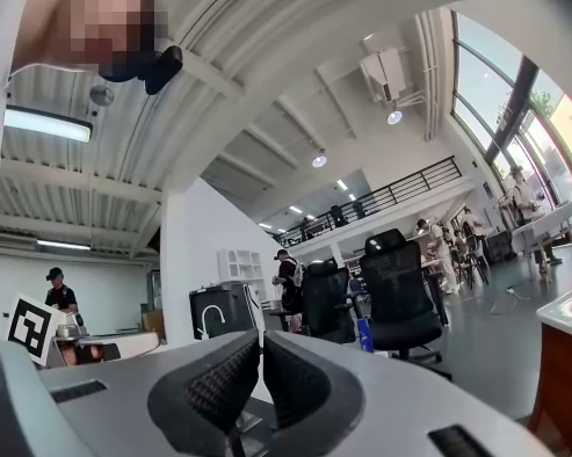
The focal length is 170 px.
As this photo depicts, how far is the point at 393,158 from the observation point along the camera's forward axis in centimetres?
581.9

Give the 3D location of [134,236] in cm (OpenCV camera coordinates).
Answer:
(-340.2, 11.0, 307.8)

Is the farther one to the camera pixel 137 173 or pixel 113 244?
pixel 113 244

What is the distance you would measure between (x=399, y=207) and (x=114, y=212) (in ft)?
24.745

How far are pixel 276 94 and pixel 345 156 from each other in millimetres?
6232

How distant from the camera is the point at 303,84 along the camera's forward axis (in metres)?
4.452

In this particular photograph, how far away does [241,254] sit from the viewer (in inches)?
140.55

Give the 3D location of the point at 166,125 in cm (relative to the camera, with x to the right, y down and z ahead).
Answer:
(-120.7, -111.6, 145.5)

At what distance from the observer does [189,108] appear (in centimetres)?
140.8

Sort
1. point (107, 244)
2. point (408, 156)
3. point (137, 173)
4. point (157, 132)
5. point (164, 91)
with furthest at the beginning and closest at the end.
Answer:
point (408, 156) > point (107, 244) > point (137, 173) > point (157, 132) > point (164, 91)

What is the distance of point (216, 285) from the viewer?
66.14 inches

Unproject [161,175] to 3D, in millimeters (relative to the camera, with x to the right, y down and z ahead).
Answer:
(-1695, -774, 2036)

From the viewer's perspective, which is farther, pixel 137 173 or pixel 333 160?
pixel 333 160

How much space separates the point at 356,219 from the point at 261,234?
3651 mm

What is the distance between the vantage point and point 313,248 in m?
6.871

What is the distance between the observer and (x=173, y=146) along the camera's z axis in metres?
1.706

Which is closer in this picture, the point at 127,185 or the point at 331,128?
the point at 127,185

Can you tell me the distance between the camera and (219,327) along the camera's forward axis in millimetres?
1529

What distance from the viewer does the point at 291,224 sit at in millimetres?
9369

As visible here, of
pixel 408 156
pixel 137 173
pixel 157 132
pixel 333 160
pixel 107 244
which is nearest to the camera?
pixel 157 132

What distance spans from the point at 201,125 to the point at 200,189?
215.4 cm

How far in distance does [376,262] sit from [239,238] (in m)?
3.091

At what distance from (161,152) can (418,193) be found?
687.4 cm
